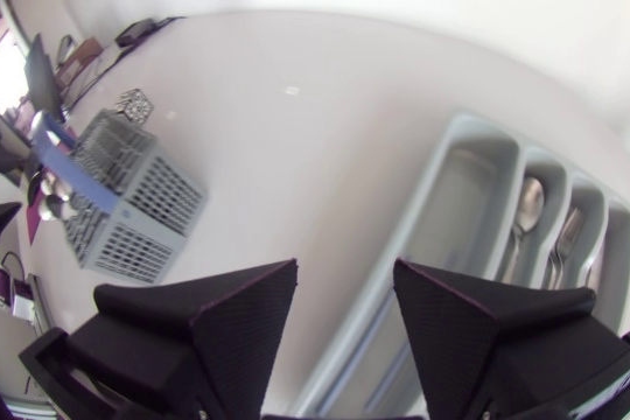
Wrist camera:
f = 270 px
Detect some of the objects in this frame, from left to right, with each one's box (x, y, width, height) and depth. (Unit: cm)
1. metal spoon: [497, 176, 48, 106], 23.7 cm
2. metal fork: [548, 206, 36, 83], 22.5 cm

